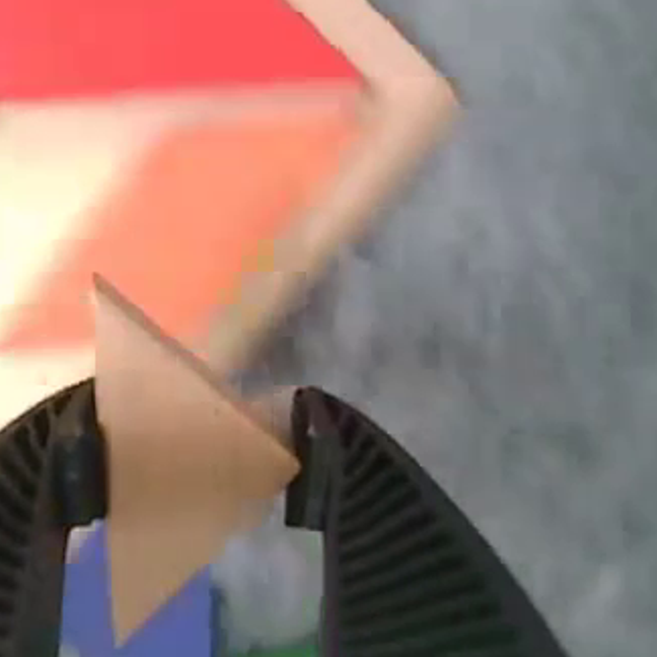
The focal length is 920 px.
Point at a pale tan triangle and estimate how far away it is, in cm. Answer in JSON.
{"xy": [169, 485], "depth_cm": 12.2}
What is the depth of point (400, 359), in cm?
17.7
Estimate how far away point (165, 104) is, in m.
0.156
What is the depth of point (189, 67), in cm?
15.5
